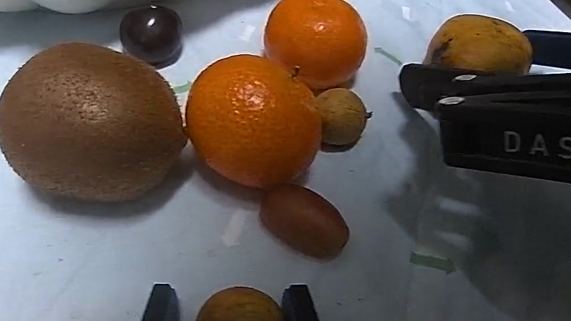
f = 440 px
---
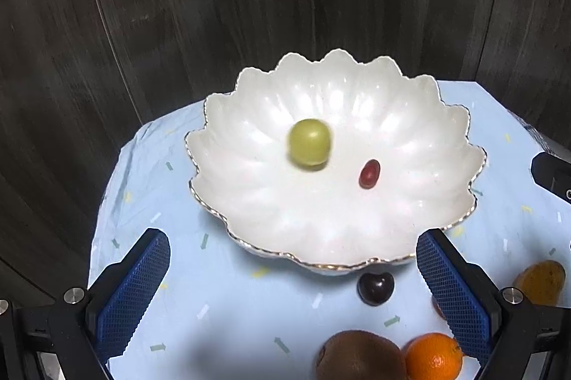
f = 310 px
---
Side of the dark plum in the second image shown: right.
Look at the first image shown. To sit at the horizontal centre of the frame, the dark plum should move right.
